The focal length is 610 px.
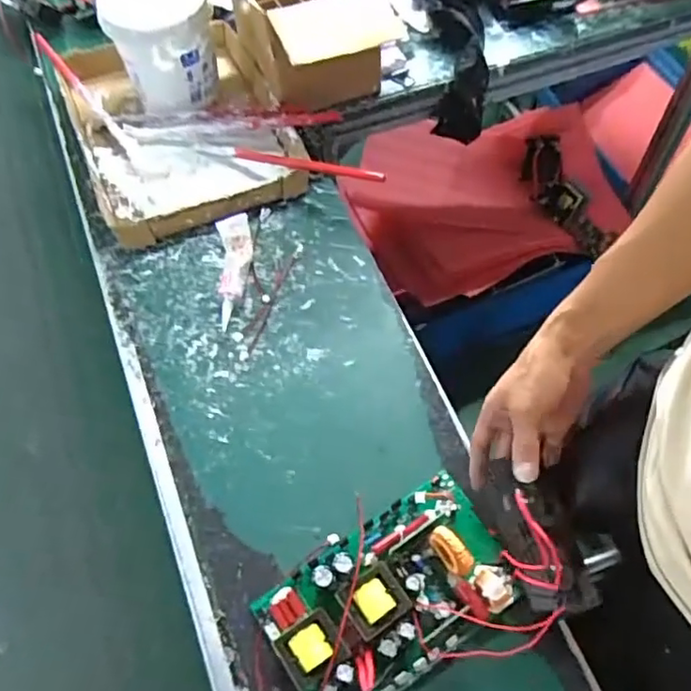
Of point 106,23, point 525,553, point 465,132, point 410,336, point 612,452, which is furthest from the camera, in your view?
point 465,132

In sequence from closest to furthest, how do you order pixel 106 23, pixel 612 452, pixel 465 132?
pixel 612 452, pixel 106 23, pixel 465 132

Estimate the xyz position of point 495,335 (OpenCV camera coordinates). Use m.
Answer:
(0.366, -0.022, 1.465)

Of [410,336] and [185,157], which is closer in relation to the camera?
[410,336]

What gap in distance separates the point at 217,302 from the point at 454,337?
2.937ft

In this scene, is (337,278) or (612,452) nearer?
(612,452)

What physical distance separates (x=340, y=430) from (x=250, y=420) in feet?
0.29

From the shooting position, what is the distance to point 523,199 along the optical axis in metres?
1.28

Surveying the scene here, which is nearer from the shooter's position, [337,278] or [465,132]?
[337,278]

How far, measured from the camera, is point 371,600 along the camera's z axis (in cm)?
48.4

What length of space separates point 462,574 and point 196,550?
0.768 ft

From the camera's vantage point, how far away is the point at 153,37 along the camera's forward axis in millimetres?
754

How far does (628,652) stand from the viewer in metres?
0.52

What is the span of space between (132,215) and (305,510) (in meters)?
0.42

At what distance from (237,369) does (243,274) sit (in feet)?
0.35

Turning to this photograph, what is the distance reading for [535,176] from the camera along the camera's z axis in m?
1.27

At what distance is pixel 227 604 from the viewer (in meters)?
0.52

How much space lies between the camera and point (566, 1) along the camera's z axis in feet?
2.93

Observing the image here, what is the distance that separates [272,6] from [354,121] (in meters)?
0.18

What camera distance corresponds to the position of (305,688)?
0.45 m

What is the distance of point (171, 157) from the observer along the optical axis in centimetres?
80.9

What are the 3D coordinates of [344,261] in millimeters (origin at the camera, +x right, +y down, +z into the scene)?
(0, -94, 704)

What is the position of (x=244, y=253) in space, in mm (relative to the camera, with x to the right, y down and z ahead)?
(-108, -98, 684)
